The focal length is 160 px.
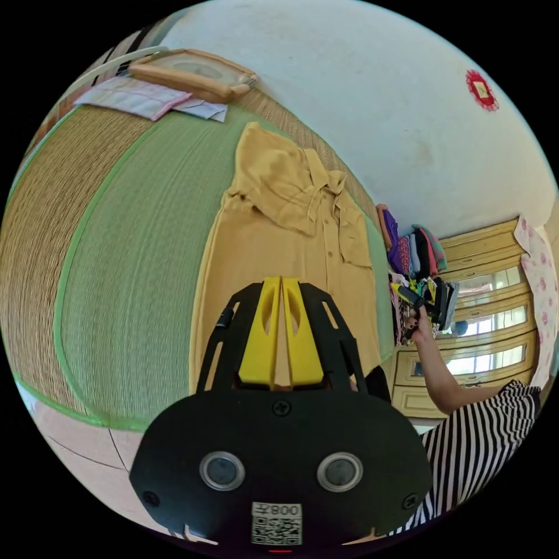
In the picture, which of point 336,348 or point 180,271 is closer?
point 336,348

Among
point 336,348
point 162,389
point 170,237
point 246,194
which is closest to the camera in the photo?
point 336,348

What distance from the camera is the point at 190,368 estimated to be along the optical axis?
20.5 cm

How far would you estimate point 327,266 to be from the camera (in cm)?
47.9

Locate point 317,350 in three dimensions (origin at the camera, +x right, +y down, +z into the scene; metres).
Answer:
(0.016, 0.032, 0.073)

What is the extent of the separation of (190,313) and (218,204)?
21.4 centimetres

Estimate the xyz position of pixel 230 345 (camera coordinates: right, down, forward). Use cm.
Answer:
(-2.6, 3.0, 7.4)

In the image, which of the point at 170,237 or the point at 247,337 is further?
the point at 170,237

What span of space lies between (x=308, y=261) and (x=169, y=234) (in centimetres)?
32.7

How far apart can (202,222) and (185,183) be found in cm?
9.3

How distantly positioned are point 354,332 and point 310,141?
2.903 ft

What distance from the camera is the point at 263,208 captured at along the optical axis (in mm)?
321

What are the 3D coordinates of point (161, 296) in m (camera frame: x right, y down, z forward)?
(-0.184, 0.019, 0.205)

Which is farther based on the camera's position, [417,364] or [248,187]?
[417,364]

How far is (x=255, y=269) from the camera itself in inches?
12.36

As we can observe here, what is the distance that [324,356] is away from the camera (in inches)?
2.71

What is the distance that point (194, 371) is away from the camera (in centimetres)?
20.2

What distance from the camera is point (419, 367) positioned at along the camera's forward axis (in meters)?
1.45

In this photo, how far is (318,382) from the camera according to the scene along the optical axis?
0.06 metres

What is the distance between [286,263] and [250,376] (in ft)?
1.06

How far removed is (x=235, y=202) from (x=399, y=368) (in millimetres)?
2415

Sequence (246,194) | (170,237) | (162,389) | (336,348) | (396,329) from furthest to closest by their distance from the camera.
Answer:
1. (396,329)
2. (246,194)
3. (170,237)
4. (162,389)
5. (336,348)

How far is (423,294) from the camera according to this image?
85.8 cm
